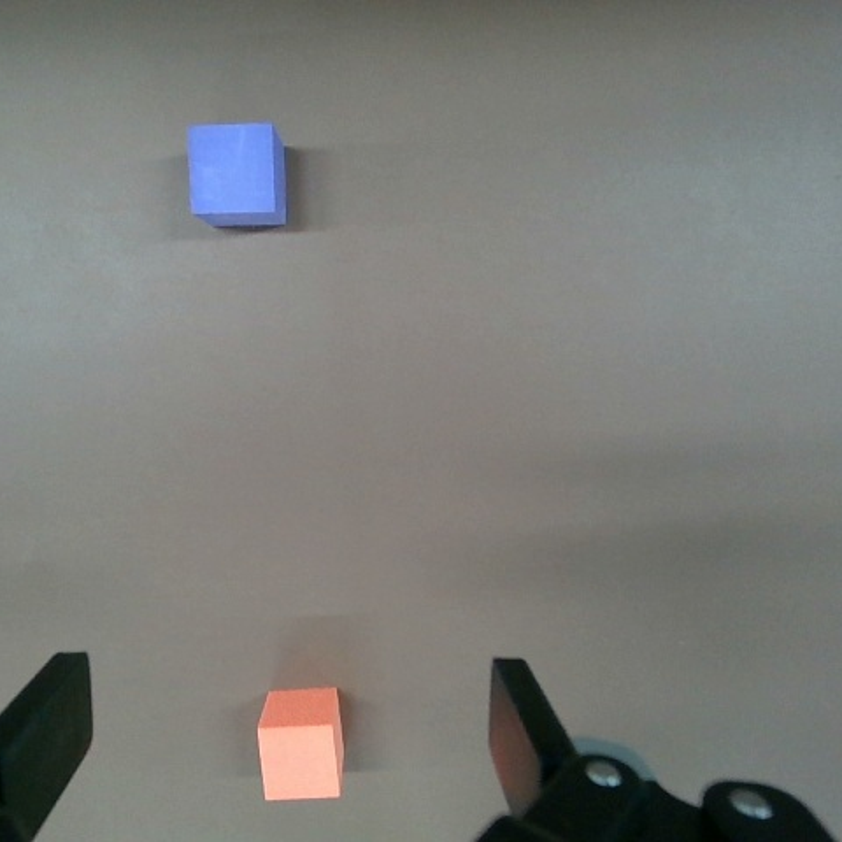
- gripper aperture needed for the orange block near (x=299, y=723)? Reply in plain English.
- Just about 6.5 centimeters.
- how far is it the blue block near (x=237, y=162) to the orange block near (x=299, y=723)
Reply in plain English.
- It's about 42.4 centimeters.
